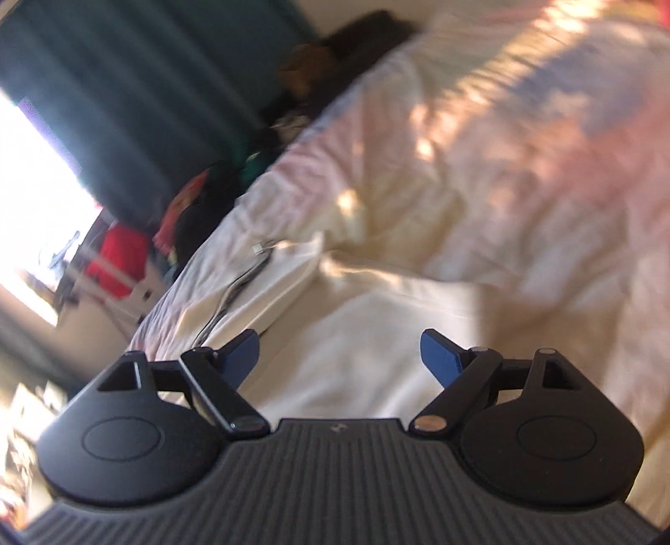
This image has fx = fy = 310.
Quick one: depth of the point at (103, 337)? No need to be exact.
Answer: 143 cm
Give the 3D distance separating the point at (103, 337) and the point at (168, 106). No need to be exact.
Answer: 137 cm
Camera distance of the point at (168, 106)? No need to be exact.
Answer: 127 cm
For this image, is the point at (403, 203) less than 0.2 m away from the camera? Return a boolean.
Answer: False
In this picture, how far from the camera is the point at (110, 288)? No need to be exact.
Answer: 108 cm
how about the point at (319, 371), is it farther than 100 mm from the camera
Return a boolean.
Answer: True
